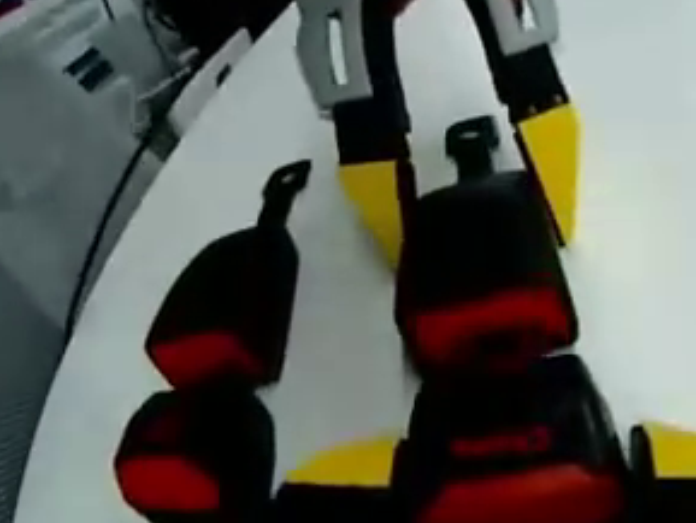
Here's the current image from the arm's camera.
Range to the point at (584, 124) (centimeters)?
22.0

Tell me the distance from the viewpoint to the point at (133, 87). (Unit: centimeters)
164.7

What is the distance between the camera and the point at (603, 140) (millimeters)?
205

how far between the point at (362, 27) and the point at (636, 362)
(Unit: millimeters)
141

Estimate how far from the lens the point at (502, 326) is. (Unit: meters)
0.128

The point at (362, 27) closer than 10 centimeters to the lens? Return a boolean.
false

